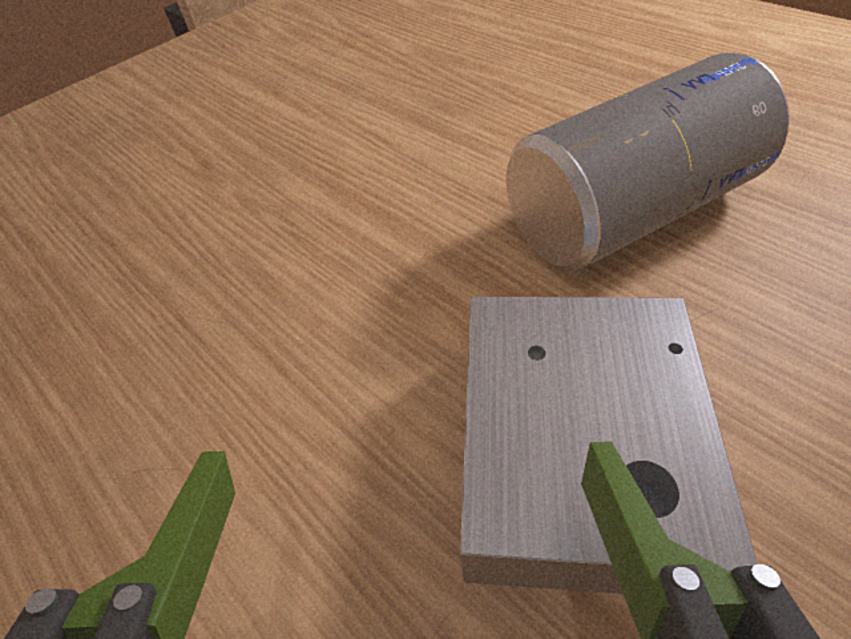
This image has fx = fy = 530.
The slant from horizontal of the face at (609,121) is 1 degree.
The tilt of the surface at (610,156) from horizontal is 28 degrees.
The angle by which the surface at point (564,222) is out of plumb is 0 degrees.
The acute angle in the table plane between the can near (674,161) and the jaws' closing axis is 28 degrees.
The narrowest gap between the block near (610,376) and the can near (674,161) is 1.2 in.
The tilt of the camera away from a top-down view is 38 degrees.
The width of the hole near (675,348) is 0.2 in.
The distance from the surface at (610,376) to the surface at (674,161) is 4.2 in.
